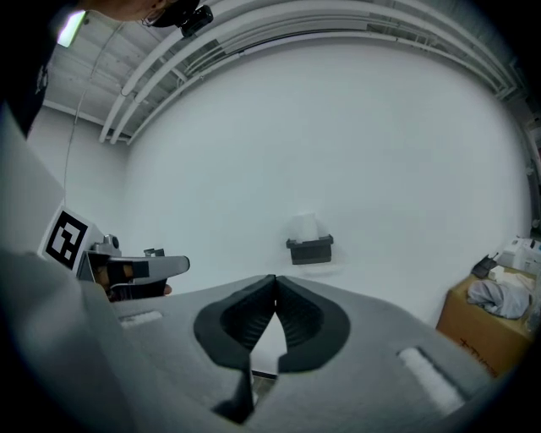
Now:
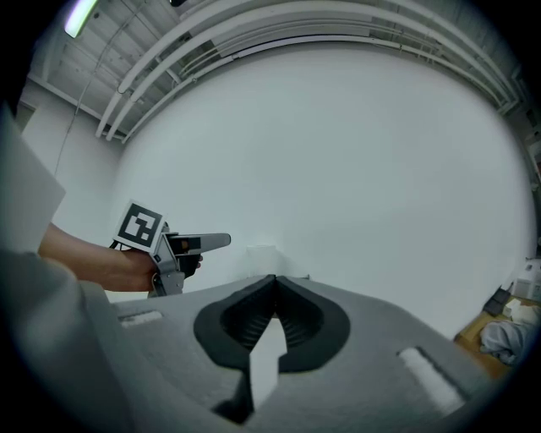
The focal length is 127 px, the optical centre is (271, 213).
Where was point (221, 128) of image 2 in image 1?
[244, 127]
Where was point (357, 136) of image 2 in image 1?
[359, 134]
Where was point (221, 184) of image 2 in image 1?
[255, 175]
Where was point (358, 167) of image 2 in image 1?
[360, 159]
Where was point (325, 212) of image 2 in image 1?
[338, 192]
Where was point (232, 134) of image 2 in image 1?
[256, 132]
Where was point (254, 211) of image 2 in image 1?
[286, 194]
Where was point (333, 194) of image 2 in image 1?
[342, 179]
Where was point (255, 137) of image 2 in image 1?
[278, 136]
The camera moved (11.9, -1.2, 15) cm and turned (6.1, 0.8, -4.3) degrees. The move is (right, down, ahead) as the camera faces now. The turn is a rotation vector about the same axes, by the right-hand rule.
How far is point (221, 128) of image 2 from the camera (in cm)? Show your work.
Match in image 1: (244, 127)
Lens distortion: too large to triangulate
Estimated depth ~ 54.0 cm
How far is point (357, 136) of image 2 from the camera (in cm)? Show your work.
Match in image 1: (359, 134)
Lens distortion: too large to triangulate
Estimated depth ~ 36.9 cm
